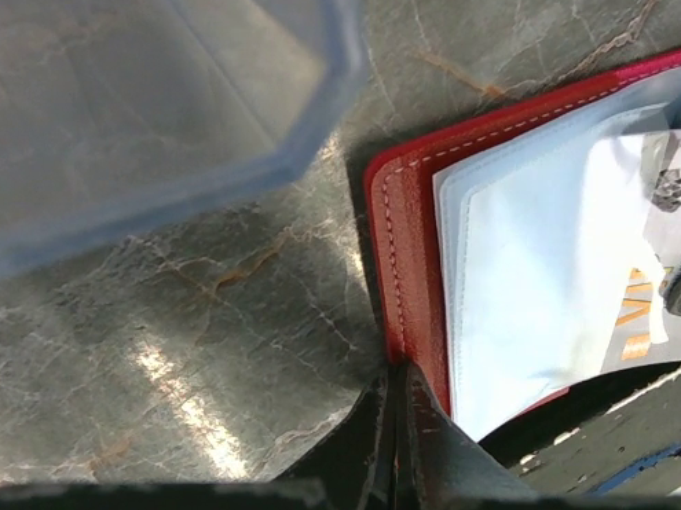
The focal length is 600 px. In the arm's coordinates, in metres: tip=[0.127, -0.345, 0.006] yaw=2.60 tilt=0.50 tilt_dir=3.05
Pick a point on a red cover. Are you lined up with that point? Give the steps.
Red cover: at (401, 204)
Spot straight below the gripper: (393, 372)
Gap right in the image ≈ 0.000 m
Gap up in the image ≈ 0.049 m
Image right, in the arm's axes = (cos(yaw), sin(yaw)) = (cos(2.60), sin(2.60)) = (-0.857, 0.516)
Image up, in the arm's axes = (-sin(yaw), cos(yaw)) = (-0.516, -0.857)
Move = gap right · image right + gap up · image up = 0.000 · (-0.857, 0.516) + 0.049 · (-0.516, -0.857) = (-0.025, -0.042) m
Goal = tip + move = (0.127, -0.345) + (-0.025, -0.042) = (0.102, -0.387) m
Distance to move = √((-0.025)² + (-0.042)²) = 0.049 m
Lined up (within 0.02 m)? 0.049 ≥ 0.02, so no
